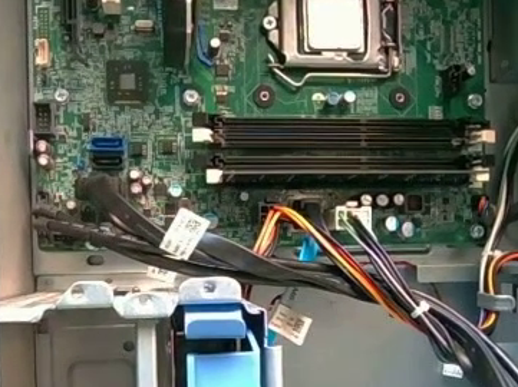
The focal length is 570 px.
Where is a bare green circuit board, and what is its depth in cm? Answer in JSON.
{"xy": [105, 80], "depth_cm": 29.0}
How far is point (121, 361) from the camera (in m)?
0.31
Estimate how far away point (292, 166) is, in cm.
29.1
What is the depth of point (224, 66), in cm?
29.6
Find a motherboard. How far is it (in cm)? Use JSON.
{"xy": [237, 69], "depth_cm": 29.8}
